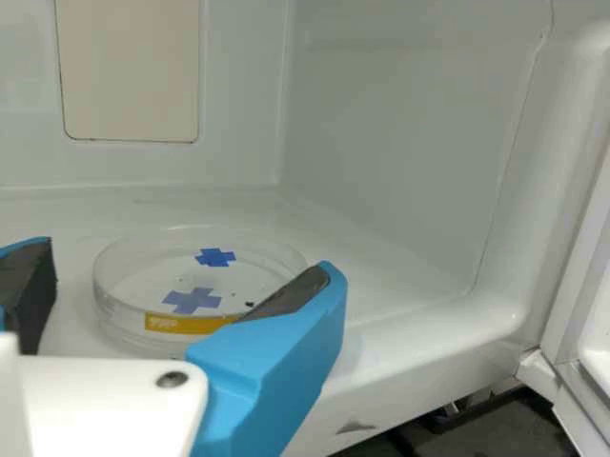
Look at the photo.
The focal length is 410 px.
depth order point (265, 45) vs point (472, 416) - farther - Point (265, 45)
Distance (point (472, 416), point (328, 215)) - 16.4 centimetres
depth at point (328, 215) - 31.7 centimetres
